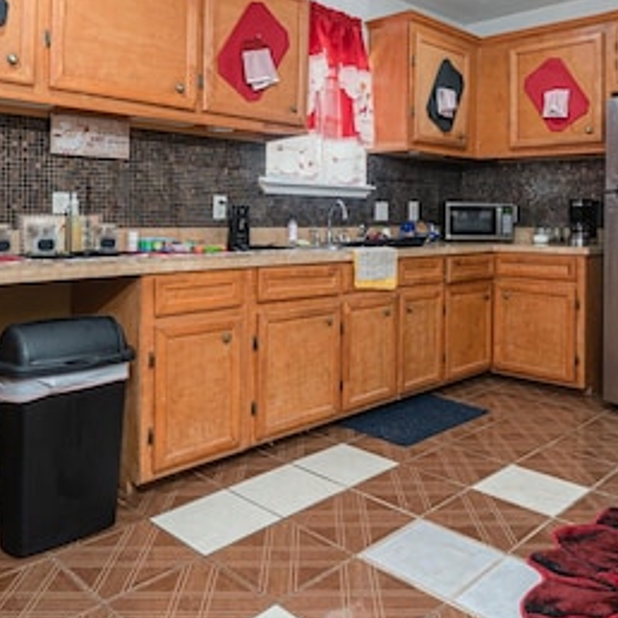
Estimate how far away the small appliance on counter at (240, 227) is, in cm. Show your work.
Opposite edges: (239, 204), (239, 251)
Actual span ≈ 24.5 cm
Span in the image = 251 − 204 = 47 px
Focal length ≈ 650 px
Depth = focal length × actual span ÷ span in the image = 650 × 24.5 ÷ 47 = 338.8 cm
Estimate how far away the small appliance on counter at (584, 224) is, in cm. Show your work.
Opposite edges: (584, 197), (582, 246)
Actual span ≈ 31.6 cm
Span in the image = √((584 − 582)² + (246 − 197)²) = 49 px
Depth = focal length × actual span ÷ span in the image = 650 × 31.6 ÷ 49 = 419.2 cm
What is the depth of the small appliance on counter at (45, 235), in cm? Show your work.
Opposite edges: (19, 235), (66, 235)
Actual span ≈ 19.1 cm
Span in the image = 66 − 19 = 47 px
Depth = focal length × actual span ÷ span in the image = 650 × 19.1 ÷ 47 = 264.1 cm
